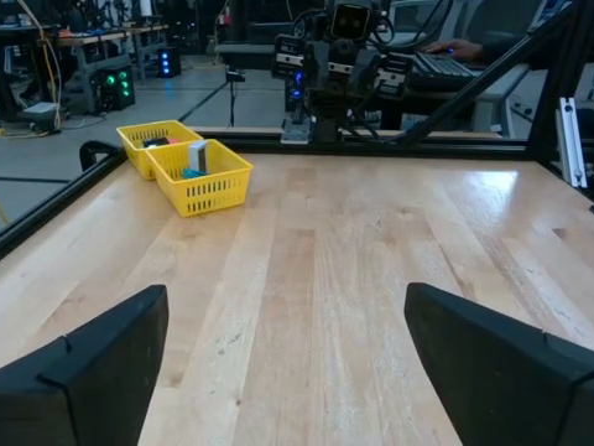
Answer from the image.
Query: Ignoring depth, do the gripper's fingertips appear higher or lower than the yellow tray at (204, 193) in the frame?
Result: Lower
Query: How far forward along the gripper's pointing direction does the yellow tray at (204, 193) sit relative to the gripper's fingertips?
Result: About 40.3 centimetres
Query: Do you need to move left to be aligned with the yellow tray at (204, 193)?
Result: Yes
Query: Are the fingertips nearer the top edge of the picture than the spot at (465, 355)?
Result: Yes
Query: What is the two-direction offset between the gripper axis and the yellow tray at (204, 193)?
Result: Left: 6.8 centimetres / down: 8.0 centimetres
